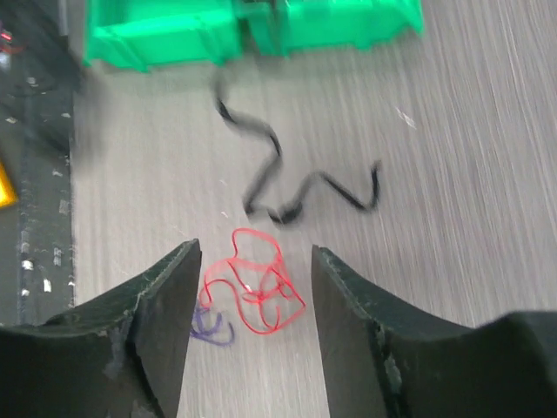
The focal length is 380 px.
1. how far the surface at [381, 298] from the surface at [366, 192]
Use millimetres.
306mm
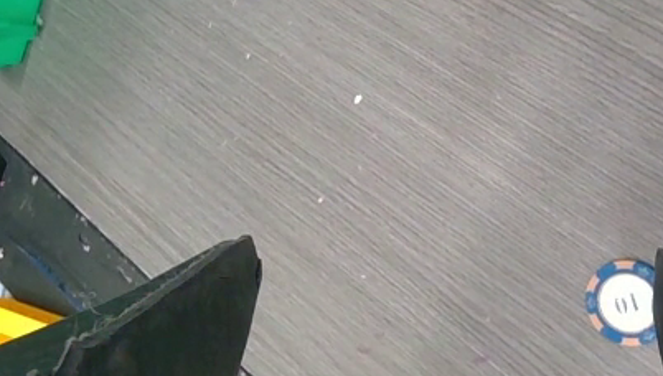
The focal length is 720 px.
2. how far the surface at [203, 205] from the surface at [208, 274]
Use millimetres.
341mm
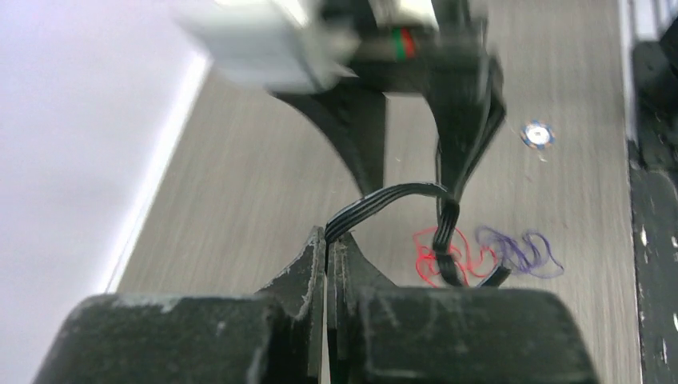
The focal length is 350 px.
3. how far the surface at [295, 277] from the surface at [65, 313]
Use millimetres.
611mm
